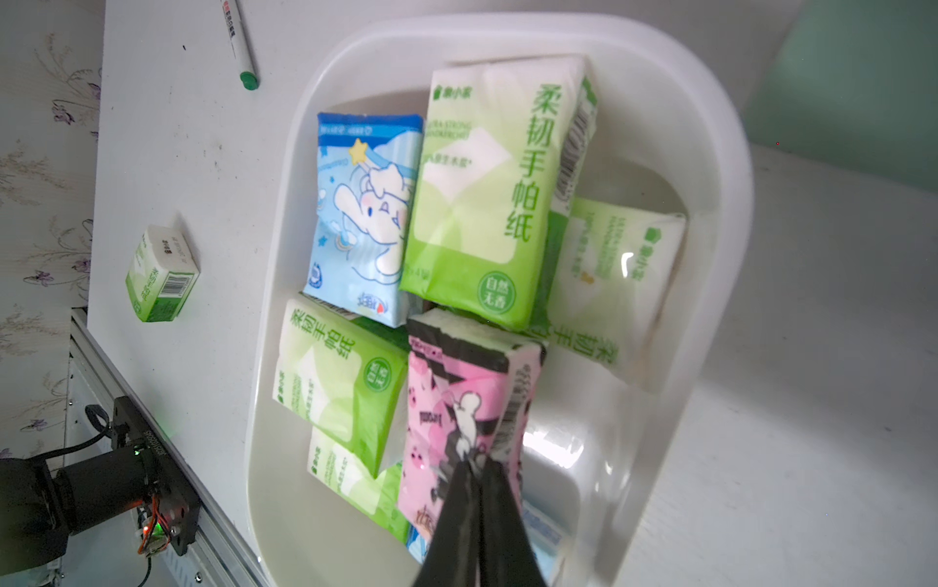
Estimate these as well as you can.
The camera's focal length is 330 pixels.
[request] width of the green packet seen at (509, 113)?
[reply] 5.1 cm.
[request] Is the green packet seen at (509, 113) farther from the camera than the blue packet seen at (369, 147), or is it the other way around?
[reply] The blue packet.
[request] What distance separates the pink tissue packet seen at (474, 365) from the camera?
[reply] 8.5 cm.
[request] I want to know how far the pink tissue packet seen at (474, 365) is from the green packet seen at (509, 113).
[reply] 6.9 cm.
